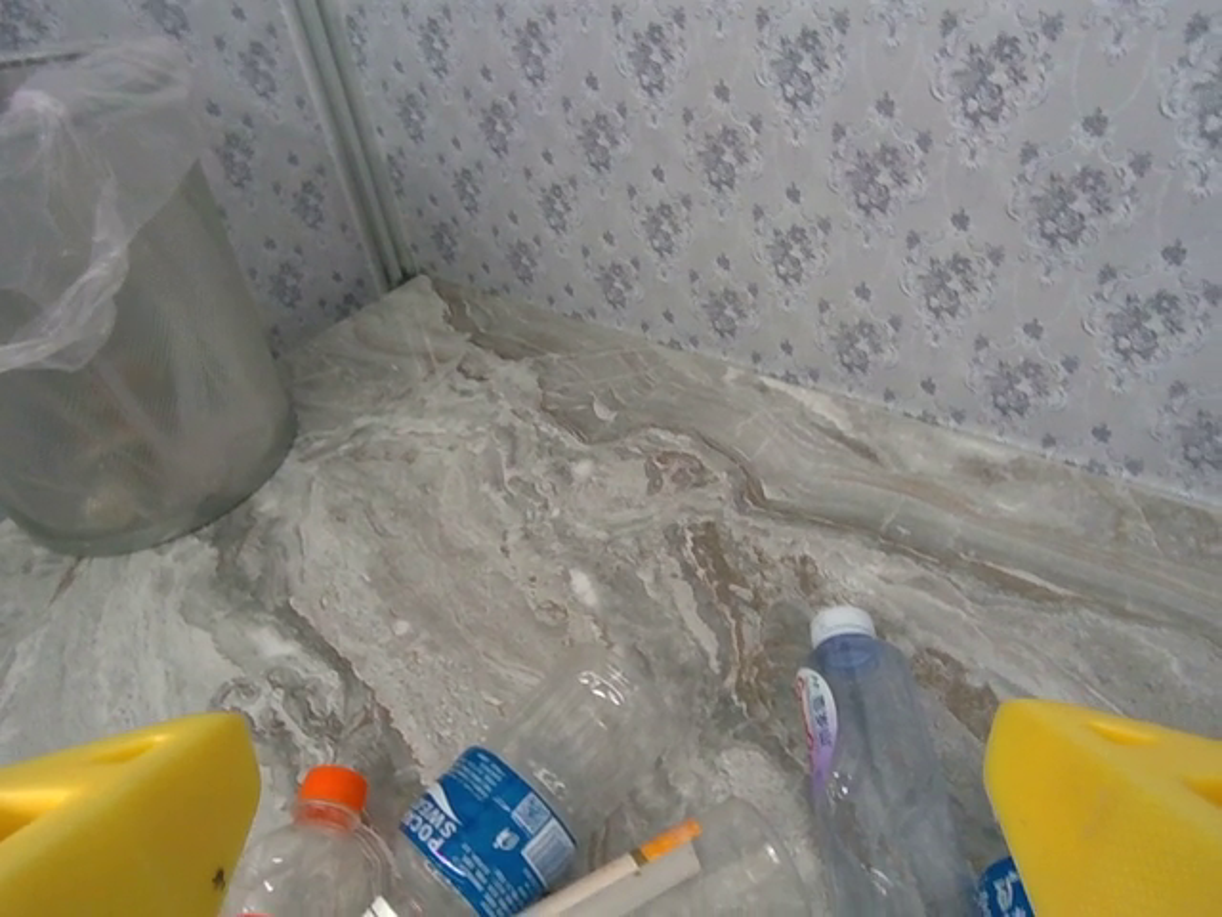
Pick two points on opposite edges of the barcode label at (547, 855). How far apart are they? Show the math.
Real size: about 1.9 cm
Edge pixels: (533, 870), (568, 835)
Size in the image = sqrt((568 - 533)^2 + (870 - 835)^2) = 49 px
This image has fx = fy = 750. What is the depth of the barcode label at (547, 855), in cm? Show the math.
Depth = focal length * real size / size in the image = 750 * 1.9 / 49 = 29.1 cm
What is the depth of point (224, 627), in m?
0.472
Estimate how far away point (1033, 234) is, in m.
0.452
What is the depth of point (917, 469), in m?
0.512
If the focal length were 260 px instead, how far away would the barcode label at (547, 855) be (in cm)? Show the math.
Depth = focal length * real size / size in the image = 260 * 1.9 / 49 = 10.1 cm
